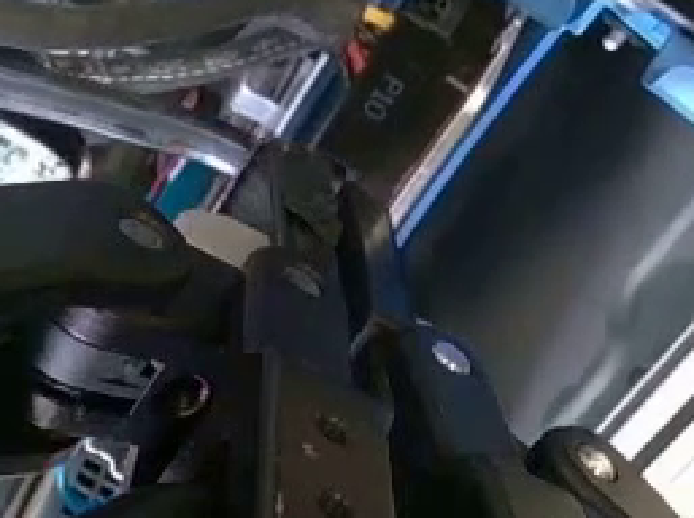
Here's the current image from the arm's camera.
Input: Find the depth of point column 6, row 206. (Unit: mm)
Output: Close to 100 mm.
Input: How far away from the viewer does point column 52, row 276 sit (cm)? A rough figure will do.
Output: Looks like 10 cm.
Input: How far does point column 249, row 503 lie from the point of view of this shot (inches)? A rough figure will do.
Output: Looks like 3 in.
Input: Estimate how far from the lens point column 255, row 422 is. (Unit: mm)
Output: Close to 90 mm.
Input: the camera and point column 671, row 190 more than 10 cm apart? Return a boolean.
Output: true
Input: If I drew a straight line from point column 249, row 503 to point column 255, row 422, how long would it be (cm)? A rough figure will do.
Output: Roughly 1 cm.
